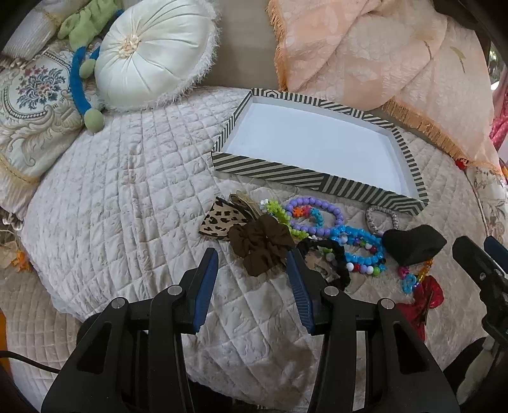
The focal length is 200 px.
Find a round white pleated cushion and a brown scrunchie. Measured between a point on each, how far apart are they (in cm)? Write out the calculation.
Round white pleated cushion: at (152, 53), depth ≈ 30.0 cm
Brown scrunchie: at (260, 241), depth ≈ 16.9 cm
Offset in the image plane ≈ 44.7 cm
Depth offset = 30.0 − 16.9 = 13.1 cm
Distance = √(offset in the image plane² + depth offset²) = √(44.7² + 13.1²) = 46.6 cm
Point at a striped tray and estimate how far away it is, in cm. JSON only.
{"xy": [317, 182], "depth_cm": 23.6}
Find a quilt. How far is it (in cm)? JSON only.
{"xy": [126, 190], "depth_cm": 25.0}
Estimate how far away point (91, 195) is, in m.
0.248
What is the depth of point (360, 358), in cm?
13.4
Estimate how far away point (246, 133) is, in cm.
31.8
